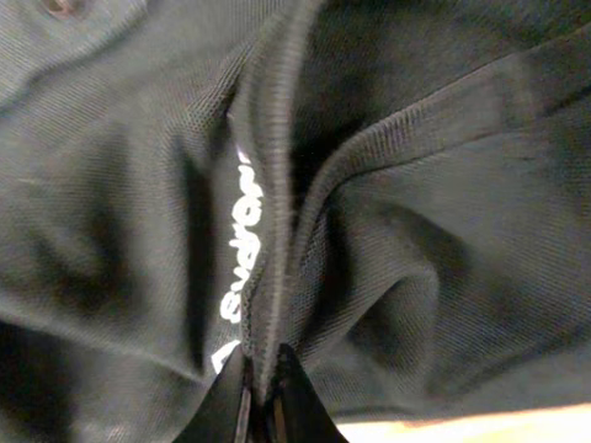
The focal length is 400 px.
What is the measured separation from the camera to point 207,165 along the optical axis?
0.096m

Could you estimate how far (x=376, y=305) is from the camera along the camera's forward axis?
10.2 cm

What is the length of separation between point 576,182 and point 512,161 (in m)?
0.016

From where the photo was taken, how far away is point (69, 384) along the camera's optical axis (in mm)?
96

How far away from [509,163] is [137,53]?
93 millimetres

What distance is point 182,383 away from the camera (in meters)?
0.103

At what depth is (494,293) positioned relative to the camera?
0.333 feet

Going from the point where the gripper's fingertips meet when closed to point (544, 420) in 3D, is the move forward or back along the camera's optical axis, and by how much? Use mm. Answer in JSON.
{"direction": "forward", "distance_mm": 19}

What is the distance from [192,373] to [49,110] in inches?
3.02

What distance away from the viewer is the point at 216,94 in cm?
9.1

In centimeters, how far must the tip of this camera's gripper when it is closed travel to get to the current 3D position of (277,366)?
1.6

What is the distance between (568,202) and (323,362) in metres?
0.071

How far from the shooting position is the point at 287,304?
0.317ft

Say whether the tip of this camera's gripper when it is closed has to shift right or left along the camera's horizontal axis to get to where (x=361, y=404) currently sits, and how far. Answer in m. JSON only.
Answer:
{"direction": "right", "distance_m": 0.026}

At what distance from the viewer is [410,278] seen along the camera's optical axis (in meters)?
0.098

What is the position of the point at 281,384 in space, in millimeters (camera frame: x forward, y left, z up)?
(72, 3, -29)

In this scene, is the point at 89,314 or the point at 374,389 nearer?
the point at 89,314

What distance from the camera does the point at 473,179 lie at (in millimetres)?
98

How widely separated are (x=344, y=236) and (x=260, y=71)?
4.4cm

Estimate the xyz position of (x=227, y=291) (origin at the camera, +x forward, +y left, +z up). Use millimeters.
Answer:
(100, 17, -18)

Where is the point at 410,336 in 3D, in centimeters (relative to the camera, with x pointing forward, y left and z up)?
(10.2, -2.8, -2.9)

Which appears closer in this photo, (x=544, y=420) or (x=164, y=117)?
(x=164, y=117)

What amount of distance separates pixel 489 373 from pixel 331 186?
0.207 feet

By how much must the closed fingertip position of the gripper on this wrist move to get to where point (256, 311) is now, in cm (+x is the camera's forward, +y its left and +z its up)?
(0.1, 0.2, 1.2)
